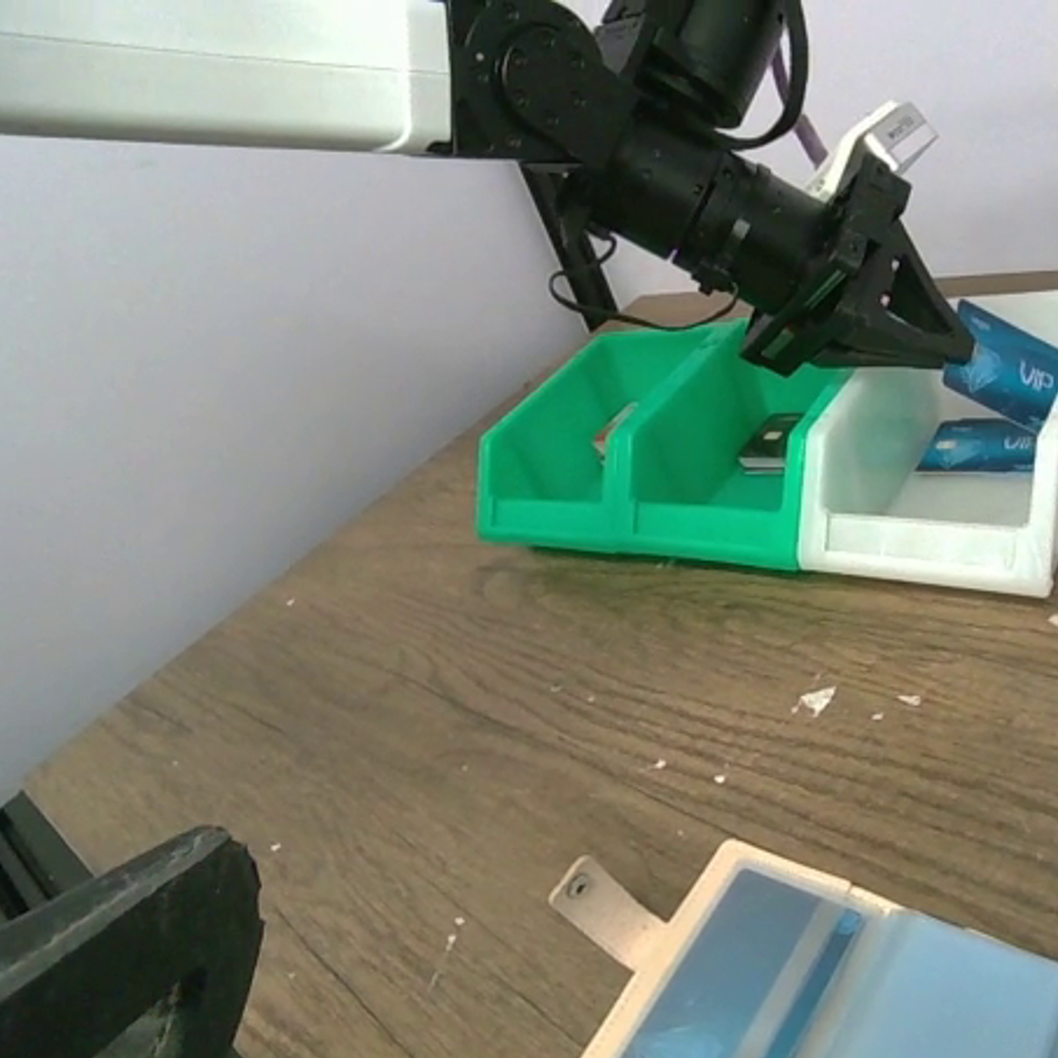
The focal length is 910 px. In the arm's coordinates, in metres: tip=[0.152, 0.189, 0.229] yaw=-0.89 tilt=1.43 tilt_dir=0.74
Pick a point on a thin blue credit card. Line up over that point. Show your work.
Thin blue credit card: at (1014, 372)
Spot straight below the gripper: below the image
Offset right in the image ≈ 0.122 m
Offset up in the image ≈ 0.370 m
Image right, in the arm's axes = (cos(yaw), sin(yaw)) = (cos(-0.89), sin(-0.89)) = (0.629, -0.777)
Image up, in the arm's axes = (-sin(yaw), cos(yaw)) = (0.777, 0.629)
Move = offset right × image right + offset up × image up = 0.122 × (0.629, -0.777) + 0.370 × (0.777, 0.629) = (0.364, 0.138) m
Goal = tip + move = (0.152, 0.189) + (0.364, 0.138) = (0.516, 0.327) m
Distance to move = √(0.364² + 0.138²) = 0.389 m
Lined up to begin with (within 0.02 m)? 0.389 ≥ 0.02, so no
